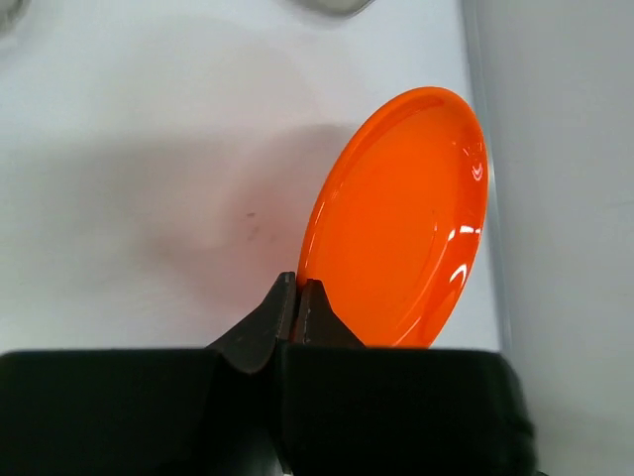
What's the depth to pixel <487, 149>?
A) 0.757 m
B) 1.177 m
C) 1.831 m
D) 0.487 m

D

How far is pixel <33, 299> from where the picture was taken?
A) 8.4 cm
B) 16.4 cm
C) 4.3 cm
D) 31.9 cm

B

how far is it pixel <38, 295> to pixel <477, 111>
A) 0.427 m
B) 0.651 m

A

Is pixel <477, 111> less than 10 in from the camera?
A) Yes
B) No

B

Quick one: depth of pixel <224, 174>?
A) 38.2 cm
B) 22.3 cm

B

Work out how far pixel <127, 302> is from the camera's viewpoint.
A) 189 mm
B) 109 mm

A

